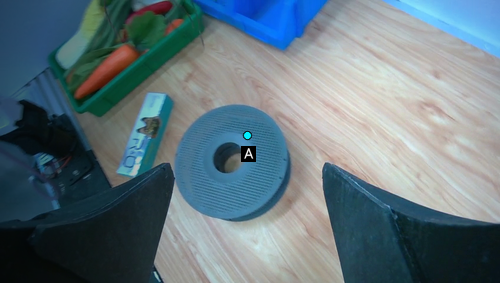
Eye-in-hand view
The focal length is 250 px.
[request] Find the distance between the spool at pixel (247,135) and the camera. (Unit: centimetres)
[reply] around 43.3 cm
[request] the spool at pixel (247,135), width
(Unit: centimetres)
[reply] around 20.1 cm
